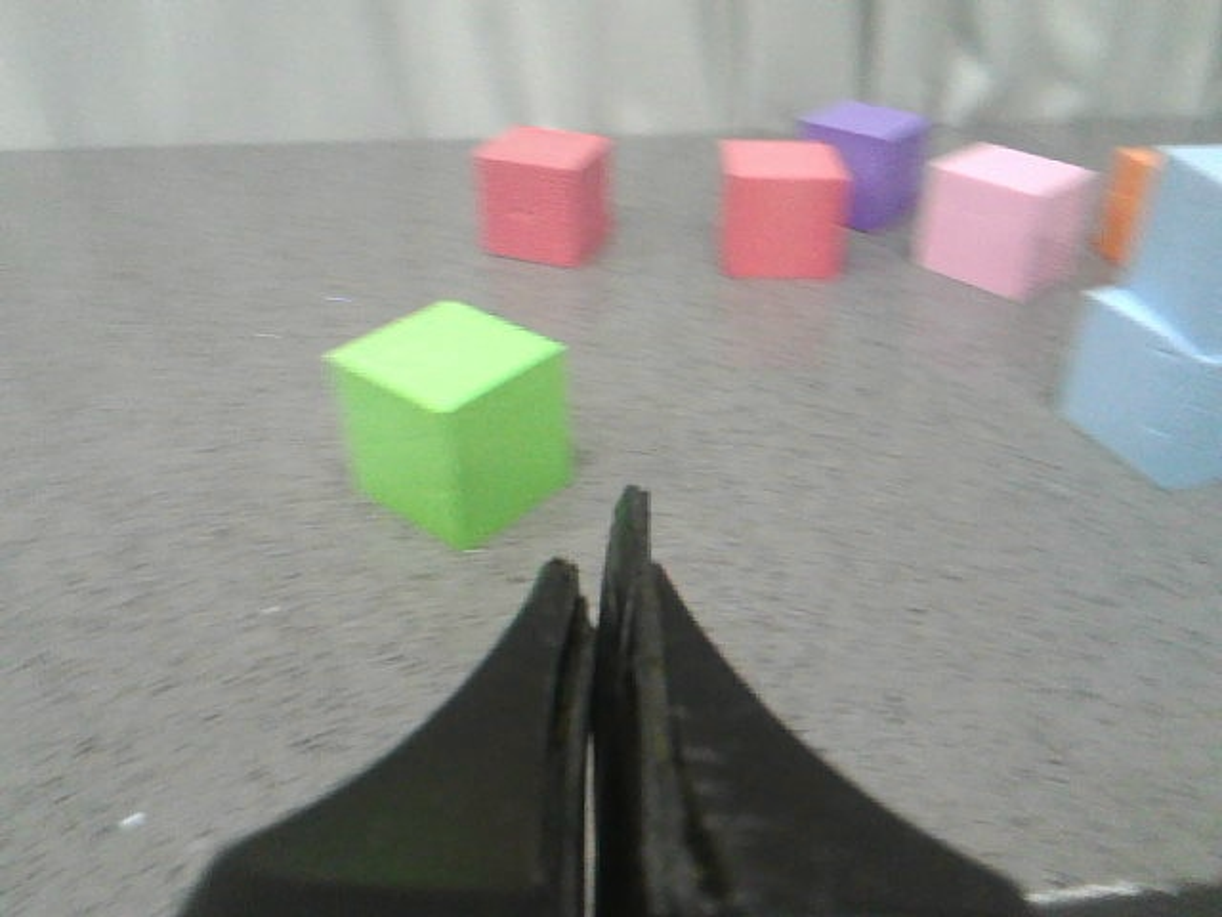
### To pass between the purple cube @ (881,142) and the green cube @ (451,392) without going around either, which side of the purple cube @ (881,142) should the fingers skim past, right or left?
[A] left
[B] right
A

### If a scanner swept across the photo starting from its right edge, which would it reach first, the purple cube @ (881,142) or the green cube @ (451,392)?
[A] the green cube
[B] the purple cube
B

### Picture a shutter sliding up over the image from the bottom. Which gets covered first: the green cube @ (451,392) or the purple cube @ (881,142)?
[A] the purple cube
[B] the green cube
B

### After exchanging the positions of the purple cube @ (881,142) and the green cube @ (451,392), would the camera see the green cube @ (451,392) as the more distant of the two?
[A] no
[B] yes
B

### With y growing downward, would a filter keeping objects whose y is greater than the y of the purple cube @ (881,142) keep the green cube @ (451,392)?
[A] yes
[B] no
A

